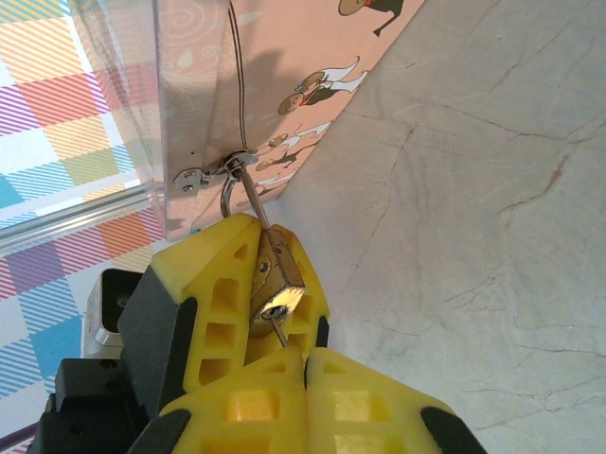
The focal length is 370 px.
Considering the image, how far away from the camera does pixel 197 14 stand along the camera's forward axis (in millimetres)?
83

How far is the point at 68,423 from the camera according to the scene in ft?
0.39

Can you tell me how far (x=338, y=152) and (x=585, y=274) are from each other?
11.7 cm

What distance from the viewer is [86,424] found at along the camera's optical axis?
12.0 centimetres

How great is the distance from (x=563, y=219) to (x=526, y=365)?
62 mm

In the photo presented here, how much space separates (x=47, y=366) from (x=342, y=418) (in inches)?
31.17

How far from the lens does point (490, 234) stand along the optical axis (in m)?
0.13

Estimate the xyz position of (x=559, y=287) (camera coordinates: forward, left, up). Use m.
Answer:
(0.114, -0.081, -0.018)

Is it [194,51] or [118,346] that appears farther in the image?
[118,346]

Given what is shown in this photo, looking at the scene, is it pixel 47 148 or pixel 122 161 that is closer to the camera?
pixel 47 148

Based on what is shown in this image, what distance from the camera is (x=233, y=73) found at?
0.11 meters

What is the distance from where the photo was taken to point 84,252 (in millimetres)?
775

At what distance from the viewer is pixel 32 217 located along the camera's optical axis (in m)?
0.74

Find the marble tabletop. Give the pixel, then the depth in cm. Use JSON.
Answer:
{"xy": [492, 189], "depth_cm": 12.2}

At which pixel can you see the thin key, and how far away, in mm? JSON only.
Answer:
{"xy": [279, 330], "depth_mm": 126}

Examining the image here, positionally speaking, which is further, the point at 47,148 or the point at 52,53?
the point at 47,148

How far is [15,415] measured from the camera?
0.63 metres

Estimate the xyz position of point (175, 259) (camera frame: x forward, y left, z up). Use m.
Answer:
(0.124, 0.041, -0.010)

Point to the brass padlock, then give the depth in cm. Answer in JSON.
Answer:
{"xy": [275, 279], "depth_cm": 11.6}
